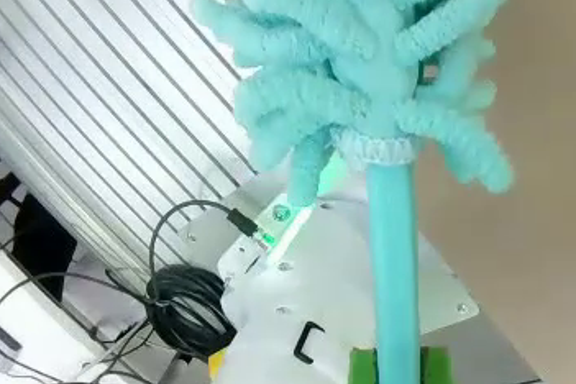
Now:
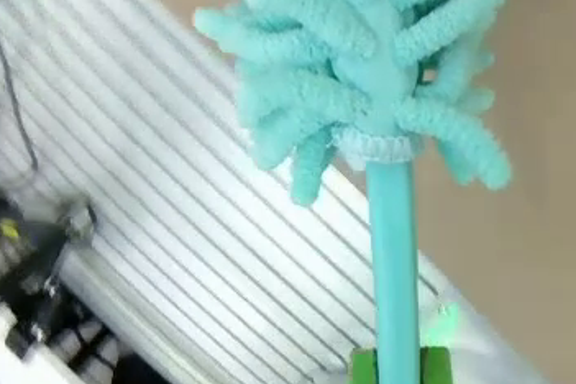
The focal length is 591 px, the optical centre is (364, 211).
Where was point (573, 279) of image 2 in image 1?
hidden
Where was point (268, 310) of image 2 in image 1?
[142, 135]
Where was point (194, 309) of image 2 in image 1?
[71, 131]
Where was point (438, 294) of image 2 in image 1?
hidden
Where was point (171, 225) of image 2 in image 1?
[53, 38]
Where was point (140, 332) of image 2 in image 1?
[21, 156]
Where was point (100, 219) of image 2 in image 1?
out of view
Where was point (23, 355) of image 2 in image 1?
out of view
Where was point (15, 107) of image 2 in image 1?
out of view
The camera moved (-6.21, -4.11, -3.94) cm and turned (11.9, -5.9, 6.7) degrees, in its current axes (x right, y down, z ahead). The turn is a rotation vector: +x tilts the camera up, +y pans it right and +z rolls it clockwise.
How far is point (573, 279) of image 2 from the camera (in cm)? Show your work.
Same point in image 1: hidden, so can't triangulate
Depth by eye ≈ 35.3 cm
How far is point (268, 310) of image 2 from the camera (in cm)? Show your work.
Same point in image 1: (142, 135)
Lens distortion: too large to triangulate
Depth by eye ≈ 63.7 cm
